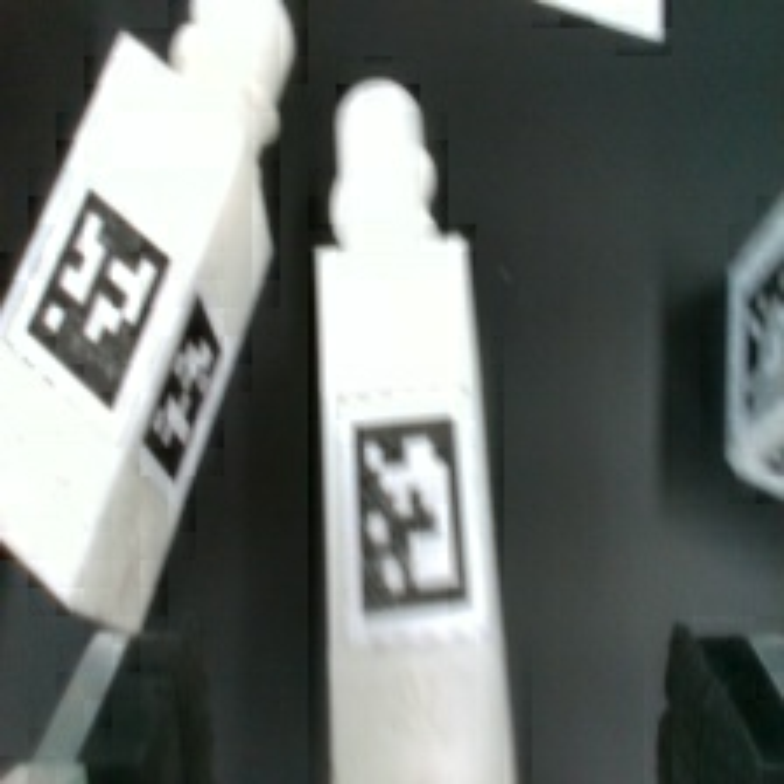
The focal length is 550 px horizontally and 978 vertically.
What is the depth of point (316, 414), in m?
0.14
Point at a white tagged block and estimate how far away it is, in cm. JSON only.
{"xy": [418, 659], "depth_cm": 9.5}
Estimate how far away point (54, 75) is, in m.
0.15
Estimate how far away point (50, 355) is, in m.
0.10
